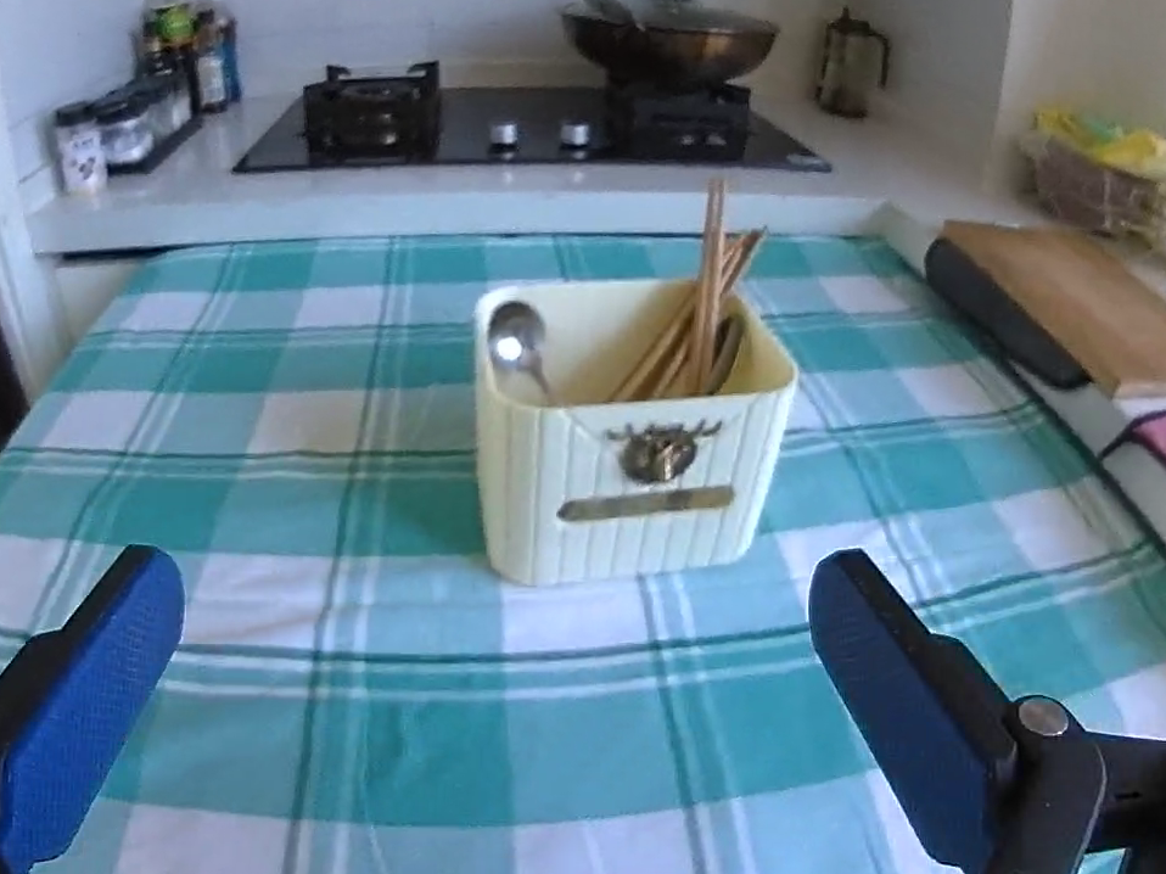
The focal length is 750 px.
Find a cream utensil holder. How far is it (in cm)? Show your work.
Location: (589, 487)
Endpoints: (476, 436), (784, 427)
Size in pixels = sqrt((784 - 476)^2 + (436 - 427)^2) = 308 px
Actual size: about 15.9 cm
Distance = focal length * actual size / size in pixels = 750 * 15.9 / 308 = 38.7 cm
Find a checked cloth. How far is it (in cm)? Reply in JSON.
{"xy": [609, 811], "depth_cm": 28.6}
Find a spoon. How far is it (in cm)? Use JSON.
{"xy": [514, 332], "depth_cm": 45.0}
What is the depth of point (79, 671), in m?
0.077
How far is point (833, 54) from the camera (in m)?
1.159
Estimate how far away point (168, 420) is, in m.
0.536
